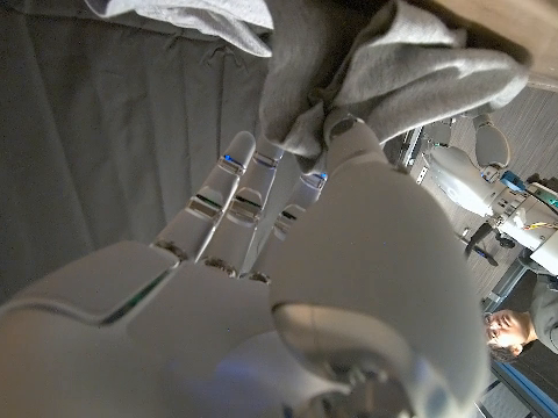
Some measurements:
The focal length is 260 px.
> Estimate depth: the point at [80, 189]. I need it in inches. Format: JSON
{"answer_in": 27.5}
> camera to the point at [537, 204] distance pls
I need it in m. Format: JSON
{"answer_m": 0.321}
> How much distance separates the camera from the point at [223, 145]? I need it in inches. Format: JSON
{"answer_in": 31.5}
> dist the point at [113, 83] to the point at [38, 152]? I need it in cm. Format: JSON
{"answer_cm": 23.7}
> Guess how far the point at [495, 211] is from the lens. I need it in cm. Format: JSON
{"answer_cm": 34.8}
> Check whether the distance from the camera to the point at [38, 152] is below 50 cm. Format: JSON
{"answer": false}
